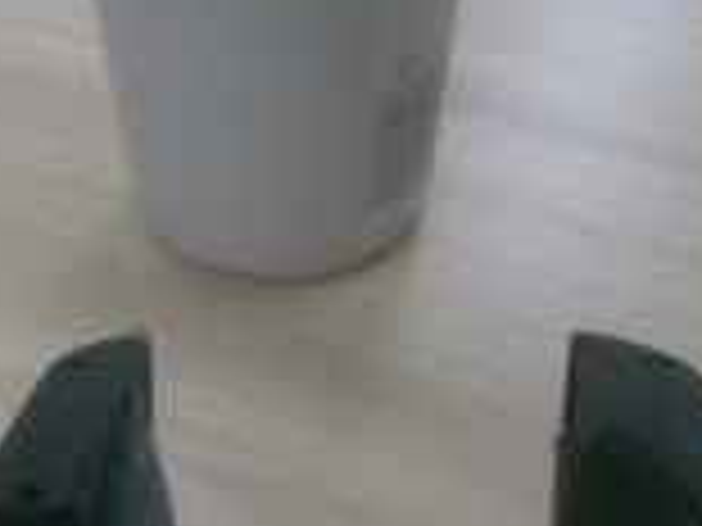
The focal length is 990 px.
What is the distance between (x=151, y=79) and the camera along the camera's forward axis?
0.197 meters

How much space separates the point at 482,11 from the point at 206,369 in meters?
0.158

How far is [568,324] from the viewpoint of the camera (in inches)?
8.45

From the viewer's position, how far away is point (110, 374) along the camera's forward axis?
91mm

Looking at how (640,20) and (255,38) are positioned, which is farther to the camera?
(640,20)

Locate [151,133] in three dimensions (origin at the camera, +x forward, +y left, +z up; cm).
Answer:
(20.8, 4.2, 2.7)

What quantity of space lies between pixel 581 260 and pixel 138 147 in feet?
0.336

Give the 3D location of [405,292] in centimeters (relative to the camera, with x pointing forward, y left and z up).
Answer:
(22.0, -1.2, -0.7)

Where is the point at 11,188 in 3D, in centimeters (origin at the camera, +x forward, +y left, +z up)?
(24.2, 8.5, 1.9)

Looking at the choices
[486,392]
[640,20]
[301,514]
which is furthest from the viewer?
[640,20]

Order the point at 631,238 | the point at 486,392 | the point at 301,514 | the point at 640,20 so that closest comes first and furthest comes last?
the point at 301,514, the point at 486,392, the point at 631,238, the point at 640,20

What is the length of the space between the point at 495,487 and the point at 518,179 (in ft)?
0.299

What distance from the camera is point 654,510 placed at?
0.262ft

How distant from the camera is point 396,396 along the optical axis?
199 mm

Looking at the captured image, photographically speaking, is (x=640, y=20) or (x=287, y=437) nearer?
(x=287, y=437)

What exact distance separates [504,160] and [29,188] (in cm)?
11.9

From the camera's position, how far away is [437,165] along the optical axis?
25.3 centimetres

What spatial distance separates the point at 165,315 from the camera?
213 mm

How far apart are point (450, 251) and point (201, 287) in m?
0.058

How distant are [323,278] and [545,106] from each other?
0.088 meters

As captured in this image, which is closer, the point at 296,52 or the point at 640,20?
the point at 296,52

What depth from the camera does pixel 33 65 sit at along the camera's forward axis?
0.281 meters

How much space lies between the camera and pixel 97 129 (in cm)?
26.0
